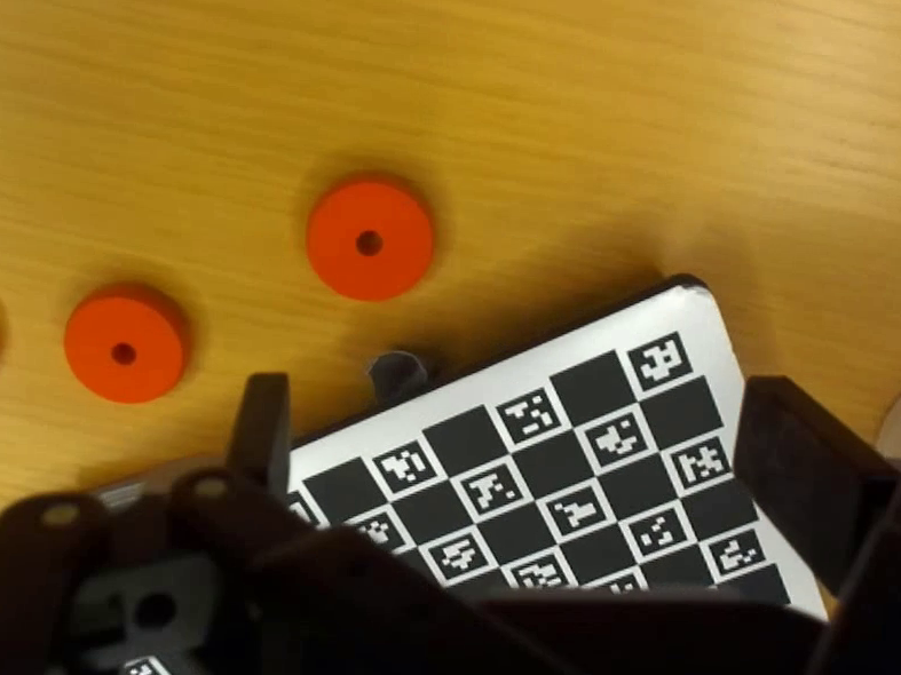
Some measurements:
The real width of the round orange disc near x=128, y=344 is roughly 3.7cm.
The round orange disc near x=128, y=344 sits 25.3cm from the camera.
